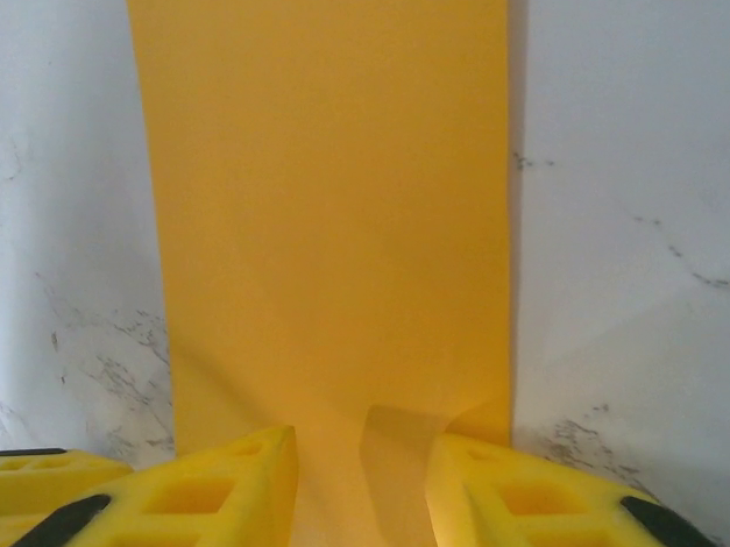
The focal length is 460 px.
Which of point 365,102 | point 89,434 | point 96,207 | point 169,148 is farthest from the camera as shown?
point 89,434

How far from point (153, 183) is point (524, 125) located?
0.333 feet

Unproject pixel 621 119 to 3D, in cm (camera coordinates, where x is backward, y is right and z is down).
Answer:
(-6.5, 3.7, -2.2)

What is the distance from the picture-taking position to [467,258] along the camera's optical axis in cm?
8.1

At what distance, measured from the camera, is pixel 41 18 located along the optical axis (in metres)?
0.145

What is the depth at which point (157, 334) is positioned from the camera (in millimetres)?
140

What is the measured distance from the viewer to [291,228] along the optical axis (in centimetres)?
10.2

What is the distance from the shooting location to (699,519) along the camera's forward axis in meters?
0.069

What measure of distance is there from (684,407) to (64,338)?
19.7 cm

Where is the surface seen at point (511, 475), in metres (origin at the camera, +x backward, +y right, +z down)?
(-0.070, 0.023, 0.031)

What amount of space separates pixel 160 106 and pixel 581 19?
4.02 inches

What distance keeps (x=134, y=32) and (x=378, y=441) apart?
0.400ft

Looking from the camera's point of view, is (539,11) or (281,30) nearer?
(539,11)

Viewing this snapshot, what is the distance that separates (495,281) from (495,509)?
0.036m

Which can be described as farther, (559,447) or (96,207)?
(96,207)

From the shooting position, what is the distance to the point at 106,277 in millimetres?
151

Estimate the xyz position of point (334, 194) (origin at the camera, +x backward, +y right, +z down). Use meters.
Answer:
(-0.094, -0.006, -0.016)

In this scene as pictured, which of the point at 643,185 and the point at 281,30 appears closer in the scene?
the point at 643,185

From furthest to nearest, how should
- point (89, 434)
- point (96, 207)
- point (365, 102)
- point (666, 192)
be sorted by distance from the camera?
point (89, 434), point (96, 207), point (365, 102), point (666, 192)

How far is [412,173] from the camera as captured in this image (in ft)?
0.275

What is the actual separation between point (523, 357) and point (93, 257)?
141mm

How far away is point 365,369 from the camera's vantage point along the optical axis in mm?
98

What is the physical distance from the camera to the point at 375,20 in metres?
0.083
